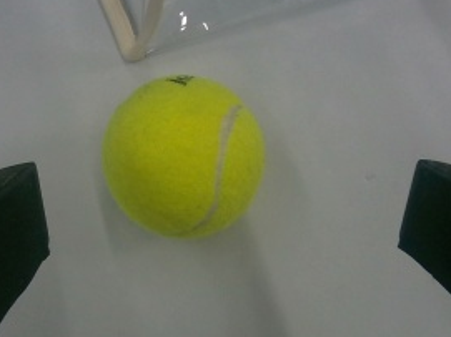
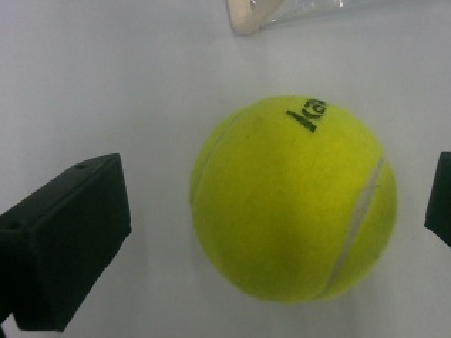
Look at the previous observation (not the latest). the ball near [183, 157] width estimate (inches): 2.4
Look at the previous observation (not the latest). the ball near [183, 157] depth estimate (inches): 4.8
